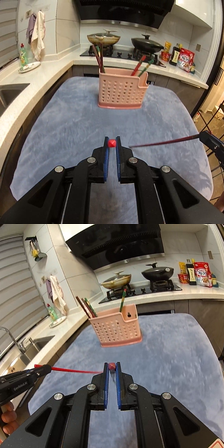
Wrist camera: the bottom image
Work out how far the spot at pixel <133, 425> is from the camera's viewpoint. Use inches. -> 7.1 inches or so.
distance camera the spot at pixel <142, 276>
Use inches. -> The camera is 43.5 inches from the spot at pixel <142, 276>.
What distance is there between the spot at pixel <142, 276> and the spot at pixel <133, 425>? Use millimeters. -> Estimated: 1343 millimeters.
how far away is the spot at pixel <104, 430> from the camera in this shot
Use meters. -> It's 0.185 meters away.
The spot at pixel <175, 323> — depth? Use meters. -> Its depth is about 0.449 meters.
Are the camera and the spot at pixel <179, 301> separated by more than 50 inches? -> no
